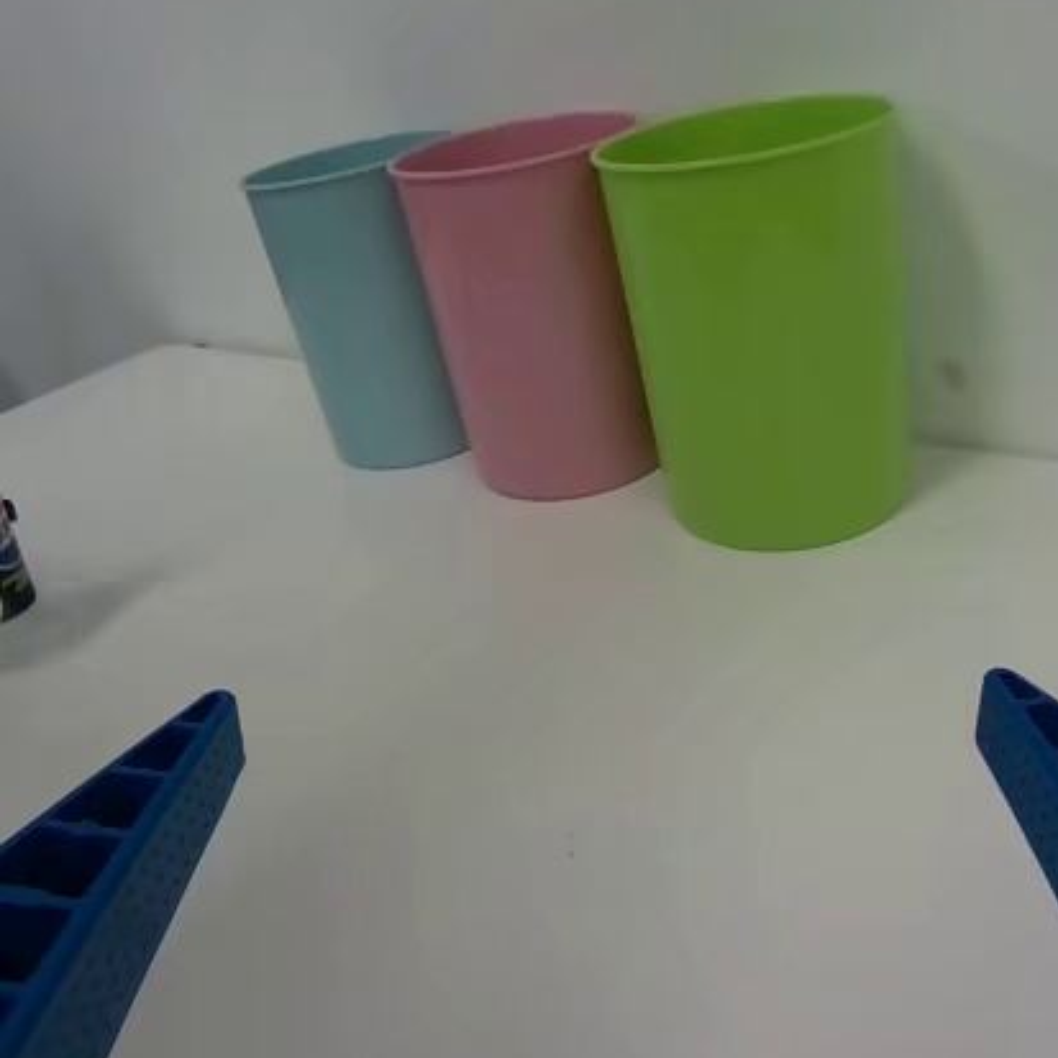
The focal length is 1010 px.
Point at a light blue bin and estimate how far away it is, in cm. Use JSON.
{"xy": [344, 260], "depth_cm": 66.5}
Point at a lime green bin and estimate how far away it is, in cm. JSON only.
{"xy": [762, 290], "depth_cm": 48.0}
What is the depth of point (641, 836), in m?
0.40
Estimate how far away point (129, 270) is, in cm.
111.5
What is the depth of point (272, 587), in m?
0.63
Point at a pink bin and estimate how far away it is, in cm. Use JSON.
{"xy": [513, 249], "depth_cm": 56.2}
